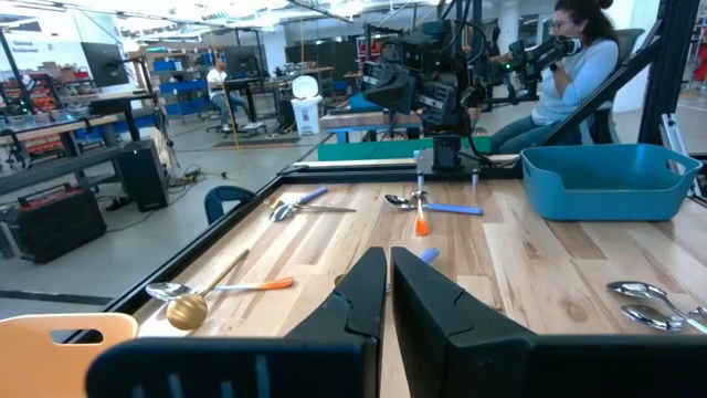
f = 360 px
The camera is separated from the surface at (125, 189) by 338.2 cm.
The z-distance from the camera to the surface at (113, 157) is 330.6 cm.
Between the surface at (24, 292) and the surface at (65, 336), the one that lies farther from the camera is the surface at (24, 292).
